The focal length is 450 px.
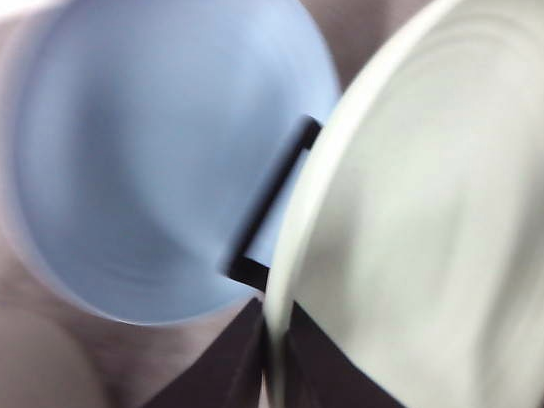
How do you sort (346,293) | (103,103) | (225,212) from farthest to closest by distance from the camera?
(225,212)
(103,103)
(346,293)

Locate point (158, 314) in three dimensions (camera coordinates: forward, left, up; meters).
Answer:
(0.266, 0.067, -0.065)

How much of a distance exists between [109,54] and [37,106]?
0.138 ft

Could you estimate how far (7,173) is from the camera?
0.653ft

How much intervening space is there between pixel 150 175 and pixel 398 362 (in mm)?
165

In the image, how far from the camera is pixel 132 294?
0.258 meters

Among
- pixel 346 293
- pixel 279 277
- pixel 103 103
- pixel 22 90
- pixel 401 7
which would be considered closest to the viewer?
pixel 279 277

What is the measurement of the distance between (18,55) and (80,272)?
0.108 meters

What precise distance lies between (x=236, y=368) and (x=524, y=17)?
0.136 metres

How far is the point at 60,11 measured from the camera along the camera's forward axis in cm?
19.0

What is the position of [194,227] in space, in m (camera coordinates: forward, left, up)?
(0.284, 0.049, -0.015)

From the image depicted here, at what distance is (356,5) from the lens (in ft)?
1.176

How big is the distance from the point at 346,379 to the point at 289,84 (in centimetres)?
21.8

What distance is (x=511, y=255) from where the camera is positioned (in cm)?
18.6

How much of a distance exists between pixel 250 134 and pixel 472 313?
161mm

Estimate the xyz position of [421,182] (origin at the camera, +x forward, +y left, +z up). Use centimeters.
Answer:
(15.4, -5.1, 0.7)

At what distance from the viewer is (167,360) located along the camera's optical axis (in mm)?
336

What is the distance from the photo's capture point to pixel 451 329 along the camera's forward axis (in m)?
0.179

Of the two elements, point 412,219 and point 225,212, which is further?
point 225,212

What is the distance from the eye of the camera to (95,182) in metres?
0.236

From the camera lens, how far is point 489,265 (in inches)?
7.15

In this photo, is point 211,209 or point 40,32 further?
point 211,209

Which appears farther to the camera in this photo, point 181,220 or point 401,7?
point 401,7
